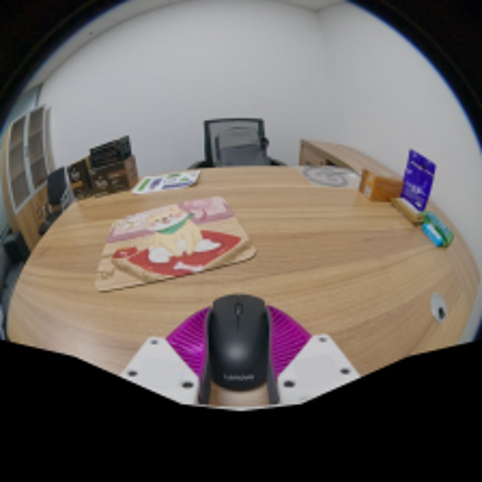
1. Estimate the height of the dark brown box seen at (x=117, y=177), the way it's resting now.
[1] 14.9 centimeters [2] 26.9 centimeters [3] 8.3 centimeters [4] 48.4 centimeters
3
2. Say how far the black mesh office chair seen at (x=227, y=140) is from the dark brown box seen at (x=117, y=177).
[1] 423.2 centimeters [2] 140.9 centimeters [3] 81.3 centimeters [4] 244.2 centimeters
3
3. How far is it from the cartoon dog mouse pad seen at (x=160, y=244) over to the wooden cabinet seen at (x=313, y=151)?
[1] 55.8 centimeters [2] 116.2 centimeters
2
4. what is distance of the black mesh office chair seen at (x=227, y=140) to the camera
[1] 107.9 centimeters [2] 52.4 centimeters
1
